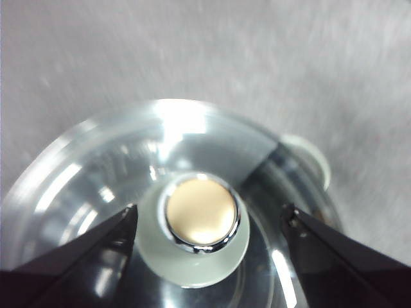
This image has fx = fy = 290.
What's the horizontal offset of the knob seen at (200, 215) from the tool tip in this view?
left: 5 mm

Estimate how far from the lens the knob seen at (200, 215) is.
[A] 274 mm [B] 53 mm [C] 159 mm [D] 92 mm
[C] 159 mm

